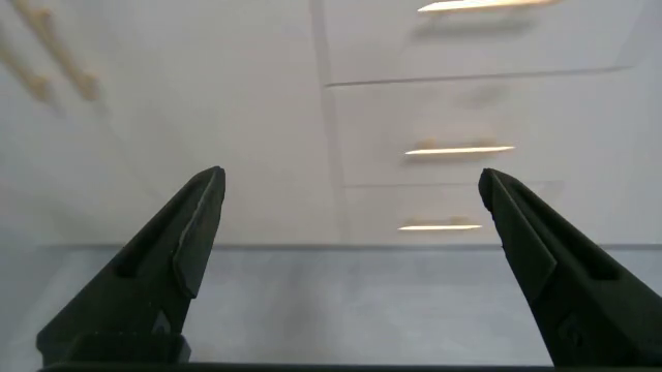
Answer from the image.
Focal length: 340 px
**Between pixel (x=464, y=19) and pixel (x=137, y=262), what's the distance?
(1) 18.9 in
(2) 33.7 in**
(1) 18.9 in

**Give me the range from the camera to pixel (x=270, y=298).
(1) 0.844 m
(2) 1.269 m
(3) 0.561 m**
(1) 0.844 m

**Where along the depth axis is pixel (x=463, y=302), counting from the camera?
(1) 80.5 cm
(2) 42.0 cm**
(1) 80.5 cm

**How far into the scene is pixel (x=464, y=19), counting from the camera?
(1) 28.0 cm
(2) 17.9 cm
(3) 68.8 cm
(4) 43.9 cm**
(4) 43.9 cm

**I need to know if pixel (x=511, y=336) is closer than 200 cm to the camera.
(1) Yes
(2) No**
(1) Yes

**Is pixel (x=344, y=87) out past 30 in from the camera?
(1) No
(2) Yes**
(1) No

